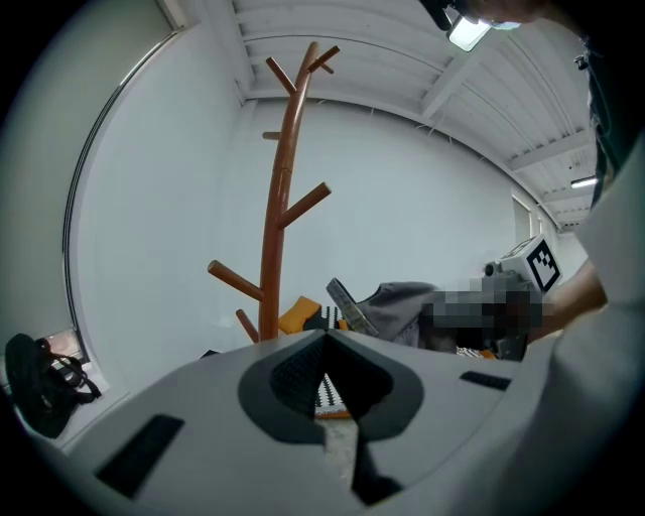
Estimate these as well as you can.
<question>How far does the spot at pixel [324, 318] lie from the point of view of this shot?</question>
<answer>46.1 inches</answer>
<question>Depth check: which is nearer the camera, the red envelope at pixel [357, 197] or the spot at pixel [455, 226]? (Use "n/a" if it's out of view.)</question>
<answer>n/a</answer>
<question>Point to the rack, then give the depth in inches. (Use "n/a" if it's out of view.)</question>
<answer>[276, 232], 8.2 inches</answer>
